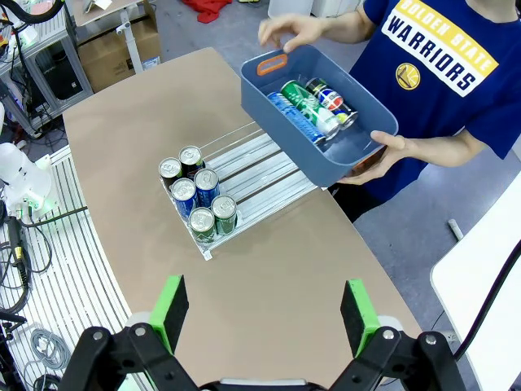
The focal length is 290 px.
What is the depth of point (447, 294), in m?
0.708
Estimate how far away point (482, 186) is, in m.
1.967
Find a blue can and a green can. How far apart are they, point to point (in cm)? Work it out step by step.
Blue can: pixel (207, 179), depth ≈ 61.0 cm
Green can: pixel (321, 117), depth ≈ 54.8 cm
Difference in the image plane ≈ 25.9 cm
Depth difference = 61.0 - 54.8 = 6.2 cm
Total distance = √(difference in the image plane² + depth difference²) = √(25.9² + 6.2²) = 26.6 cm
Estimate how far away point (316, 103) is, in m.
0.564
